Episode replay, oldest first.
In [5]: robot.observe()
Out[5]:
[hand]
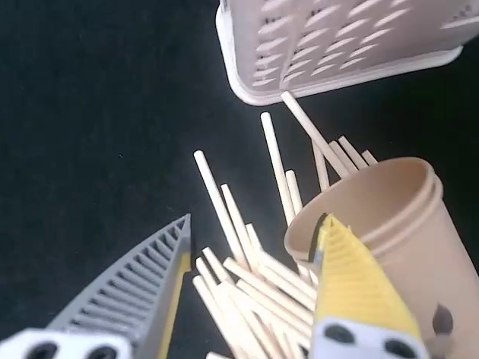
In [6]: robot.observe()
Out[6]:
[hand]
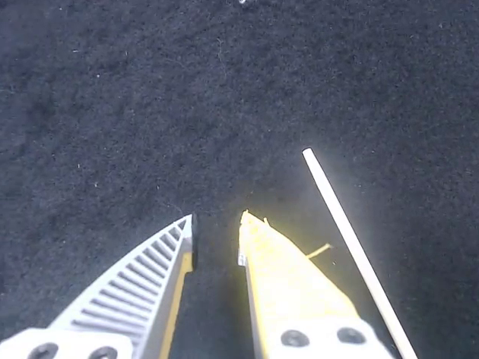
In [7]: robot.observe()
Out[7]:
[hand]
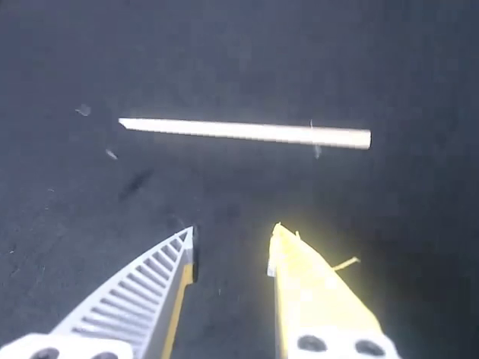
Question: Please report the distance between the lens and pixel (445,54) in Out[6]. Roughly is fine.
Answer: 22 centimetres.

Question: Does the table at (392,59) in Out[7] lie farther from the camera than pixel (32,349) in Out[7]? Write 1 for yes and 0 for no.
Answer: 1

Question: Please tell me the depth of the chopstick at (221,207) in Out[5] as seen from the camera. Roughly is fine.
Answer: 21 centimetres.

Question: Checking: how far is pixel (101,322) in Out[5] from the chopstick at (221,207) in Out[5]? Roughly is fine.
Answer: 13 centimetres.

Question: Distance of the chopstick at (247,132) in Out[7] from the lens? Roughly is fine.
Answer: 28 centimetres.

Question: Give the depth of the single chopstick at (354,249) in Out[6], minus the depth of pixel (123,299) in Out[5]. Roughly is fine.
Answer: 9 centimetres.

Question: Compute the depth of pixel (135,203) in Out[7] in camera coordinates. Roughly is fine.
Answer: 27 centimetres.

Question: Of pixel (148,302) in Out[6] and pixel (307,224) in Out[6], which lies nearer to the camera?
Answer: Pixel (148,302) in Out[6].

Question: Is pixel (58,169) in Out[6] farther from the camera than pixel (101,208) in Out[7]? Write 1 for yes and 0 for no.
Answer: 0

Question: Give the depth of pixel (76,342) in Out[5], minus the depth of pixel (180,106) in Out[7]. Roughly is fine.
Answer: -22 centimetres.

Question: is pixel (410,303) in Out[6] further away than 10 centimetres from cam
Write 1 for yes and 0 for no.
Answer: 1

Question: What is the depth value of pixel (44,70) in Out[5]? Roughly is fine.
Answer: 22 centimetres.

